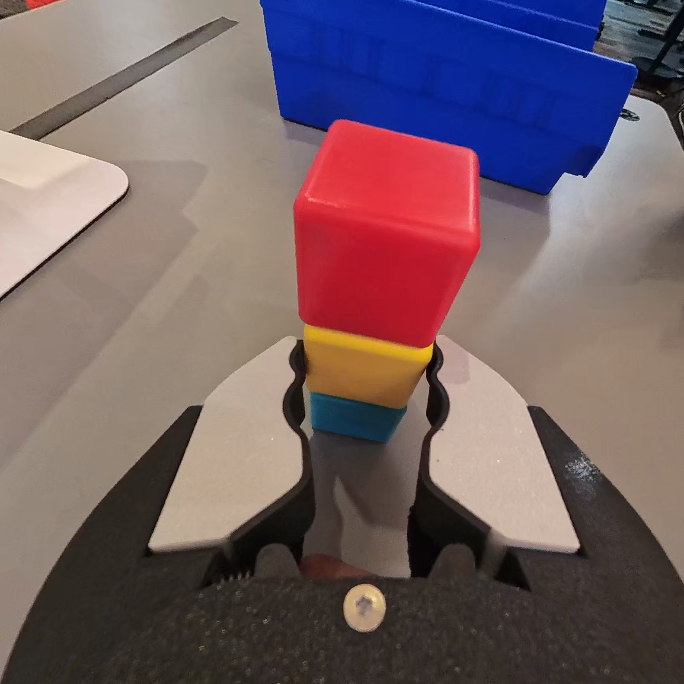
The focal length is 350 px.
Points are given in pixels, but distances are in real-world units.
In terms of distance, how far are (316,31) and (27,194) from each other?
0.24m

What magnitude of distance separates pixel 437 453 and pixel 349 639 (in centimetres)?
4.0

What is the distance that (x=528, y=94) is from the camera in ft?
0.87

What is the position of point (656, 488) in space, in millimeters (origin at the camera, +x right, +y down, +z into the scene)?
(169, 79, 168)

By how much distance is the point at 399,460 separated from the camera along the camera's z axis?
0.558 ft

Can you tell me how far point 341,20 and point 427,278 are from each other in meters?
0.29

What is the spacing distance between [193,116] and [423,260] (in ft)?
1.16

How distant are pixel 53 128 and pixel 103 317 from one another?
0.21 metres

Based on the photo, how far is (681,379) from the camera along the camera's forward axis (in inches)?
8.28

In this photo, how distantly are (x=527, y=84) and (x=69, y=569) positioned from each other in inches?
13.90

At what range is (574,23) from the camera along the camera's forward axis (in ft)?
1.20

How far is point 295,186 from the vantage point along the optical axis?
296 millimetres

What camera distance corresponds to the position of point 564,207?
1.031 feet

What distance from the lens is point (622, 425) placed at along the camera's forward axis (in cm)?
18.8

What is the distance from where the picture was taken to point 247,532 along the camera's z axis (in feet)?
0.20

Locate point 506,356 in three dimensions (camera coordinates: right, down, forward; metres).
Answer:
(0.105, 0.010, 0.212)

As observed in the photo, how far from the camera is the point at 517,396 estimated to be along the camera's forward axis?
0.297 feet

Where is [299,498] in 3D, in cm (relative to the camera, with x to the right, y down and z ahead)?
(-0.8, 3.2, 6.9)
